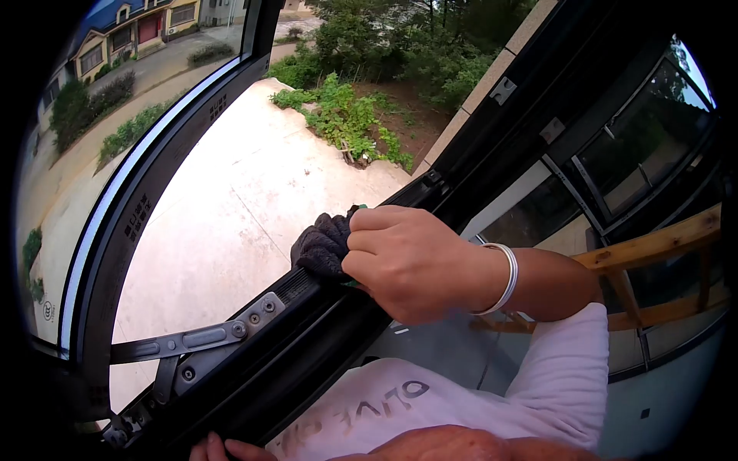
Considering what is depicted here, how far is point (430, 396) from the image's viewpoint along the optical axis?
203 mm

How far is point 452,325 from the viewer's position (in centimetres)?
183.3

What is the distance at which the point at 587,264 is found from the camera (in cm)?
42.1

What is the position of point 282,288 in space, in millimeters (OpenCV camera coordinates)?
(-88, 52, 201)

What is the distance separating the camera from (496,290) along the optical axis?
6.51 inches

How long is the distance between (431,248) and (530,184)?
0.99 meters

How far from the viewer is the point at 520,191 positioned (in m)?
0.92

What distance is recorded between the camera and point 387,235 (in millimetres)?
171

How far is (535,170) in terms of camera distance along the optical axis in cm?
83.1

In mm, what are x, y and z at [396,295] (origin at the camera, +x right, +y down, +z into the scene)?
(12, 43, 155)

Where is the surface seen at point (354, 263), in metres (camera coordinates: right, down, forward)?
(-0.018, 0.023, 0.174)

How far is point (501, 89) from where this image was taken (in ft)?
0.72

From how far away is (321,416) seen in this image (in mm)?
209
